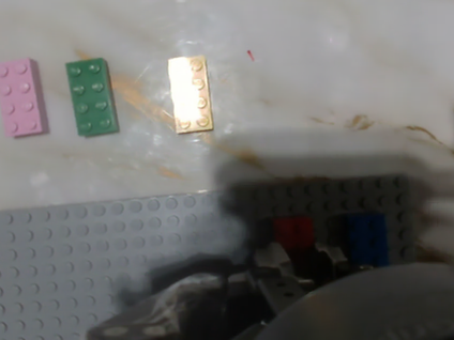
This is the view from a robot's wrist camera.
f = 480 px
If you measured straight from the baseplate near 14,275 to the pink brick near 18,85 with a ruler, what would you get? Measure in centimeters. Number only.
8.4

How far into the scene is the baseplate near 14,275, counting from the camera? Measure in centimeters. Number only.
21.6

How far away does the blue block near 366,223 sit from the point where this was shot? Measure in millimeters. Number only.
210

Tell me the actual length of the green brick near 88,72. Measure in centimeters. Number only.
3.3

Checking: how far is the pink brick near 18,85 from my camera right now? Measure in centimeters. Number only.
20.8

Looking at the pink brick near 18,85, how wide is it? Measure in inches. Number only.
0.7

